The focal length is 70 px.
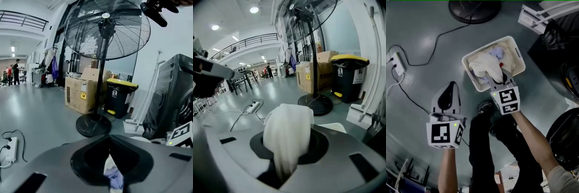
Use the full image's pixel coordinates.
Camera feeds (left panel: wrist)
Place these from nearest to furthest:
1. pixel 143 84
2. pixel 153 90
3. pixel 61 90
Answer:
pixel 153 90, pixel 143 84, pixel 61 90

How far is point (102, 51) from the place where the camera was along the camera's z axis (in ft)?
1.810

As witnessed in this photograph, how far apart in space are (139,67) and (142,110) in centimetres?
69.7

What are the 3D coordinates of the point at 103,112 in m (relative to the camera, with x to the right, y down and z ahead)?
(0.108, 0.268, 1.097)

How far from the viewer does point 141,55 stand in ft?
2.876

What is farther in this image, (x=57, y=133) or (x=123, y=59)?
(x=123, y=59)

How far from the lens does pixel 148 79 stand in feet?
2.886

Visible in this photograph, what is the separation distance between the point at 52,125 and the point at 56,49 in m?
2.743

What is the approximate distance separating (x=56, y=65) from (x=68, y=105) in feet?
6.577

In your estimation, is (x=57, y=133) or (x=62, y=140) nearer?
(x=62, y=140)

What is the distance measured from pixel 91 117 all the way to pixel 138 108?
717 mm

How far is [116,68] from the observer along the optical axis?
4.879 feet

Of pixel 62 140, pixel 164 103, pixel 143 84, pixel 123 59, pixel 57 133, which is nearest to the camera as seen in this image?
pixel 164 103

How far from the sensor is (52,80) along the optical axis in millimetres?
2347

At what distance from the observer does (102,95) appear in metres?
1.230

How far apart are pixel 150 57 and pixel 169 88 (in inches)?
32.92

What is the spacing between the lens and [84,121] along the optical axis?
2.454ft

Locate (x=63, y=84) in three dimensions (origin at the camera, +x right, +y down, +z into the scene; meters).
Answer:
(-1.288, -0.478, 2.597)

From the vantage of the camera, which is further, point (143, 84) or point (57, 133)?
point (143, 84)

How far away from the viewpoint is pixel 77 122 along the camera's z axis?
740mm

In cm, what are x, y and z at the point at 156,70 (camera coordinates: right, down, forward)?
(56.7, -26.1, 47.7)

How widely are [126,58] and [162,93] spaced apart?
121.8cm

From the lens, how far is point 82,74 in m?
1.315
